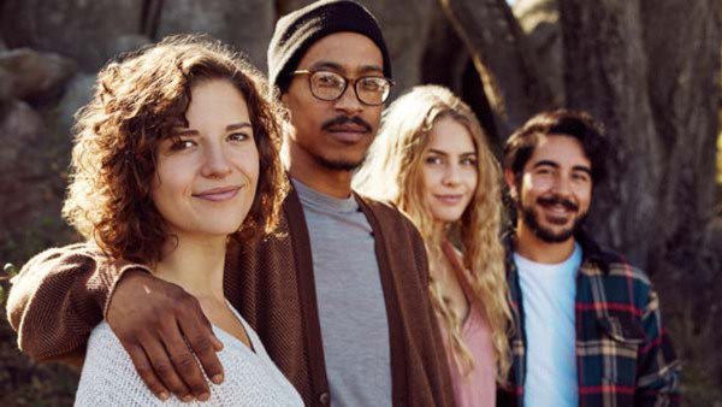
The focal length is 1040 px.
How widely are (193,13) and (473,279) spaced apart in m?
6.23

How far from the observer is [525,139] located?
4492mm

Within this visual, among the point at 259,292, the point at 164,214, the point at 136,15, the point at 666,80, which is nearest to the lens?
the point at 164,214

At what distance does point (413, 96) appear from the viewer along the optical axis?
419 cm

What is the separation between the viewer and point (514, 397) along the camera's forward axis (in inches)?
156

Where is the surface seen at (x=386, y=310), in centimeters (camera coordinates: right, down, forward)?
(8, 33, 318)

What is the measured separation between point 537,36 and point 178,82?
675 cm

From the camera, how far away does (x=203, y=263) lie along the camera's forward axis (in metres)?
2.47

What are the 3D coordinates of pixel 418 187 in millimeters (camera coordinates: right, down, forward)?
(219, -62, 3990)

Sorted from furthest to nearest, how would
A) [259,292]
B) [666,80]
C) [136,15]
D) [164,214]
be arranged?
[136,15]
[666,80]
[259,292]
[164,214]

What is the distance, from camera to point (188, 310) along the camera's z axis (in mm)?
2088

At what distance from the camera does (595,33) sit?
6.20 m

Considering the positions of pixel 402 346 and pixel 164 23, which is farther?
pixel 164 23

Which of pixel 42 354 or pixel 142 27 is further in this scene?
pixel 142 27

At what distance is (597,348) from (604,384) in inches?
5.6

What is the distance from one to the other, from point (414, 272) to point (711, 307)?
187 inches

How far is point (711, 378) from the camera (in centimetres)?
747

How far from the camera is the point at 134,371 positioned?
206 cm

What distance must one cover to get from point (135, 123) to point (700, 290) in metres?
5.98

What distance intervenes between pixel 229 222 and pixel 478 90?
8.83m

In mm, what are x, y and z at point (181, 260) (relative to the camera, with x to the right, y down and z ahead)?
(-419, 133, 2428)

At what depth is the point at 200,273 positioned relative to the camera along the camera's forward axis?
8.10 feet

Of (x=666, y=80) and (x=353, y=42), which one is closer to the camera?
(x=353, y=42)
